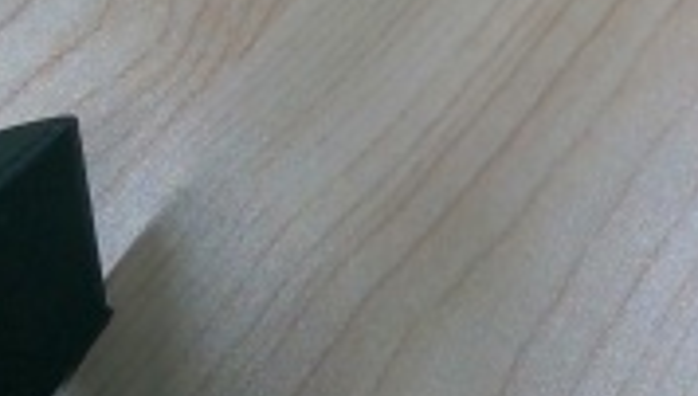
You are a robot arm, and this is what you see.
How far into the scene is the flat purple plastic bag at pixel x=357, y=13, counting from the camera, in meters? I can't answer that: there isn't a flat purple plastic bag in the photo.
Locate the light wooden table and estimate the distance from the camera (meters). x=476, y=182, 0.101 metres
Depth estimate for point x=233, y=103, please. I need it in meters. It's roughly 0.108 metres from the lens.
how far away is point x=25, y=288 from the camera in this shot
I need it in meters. About 0.077 metres from the camera.
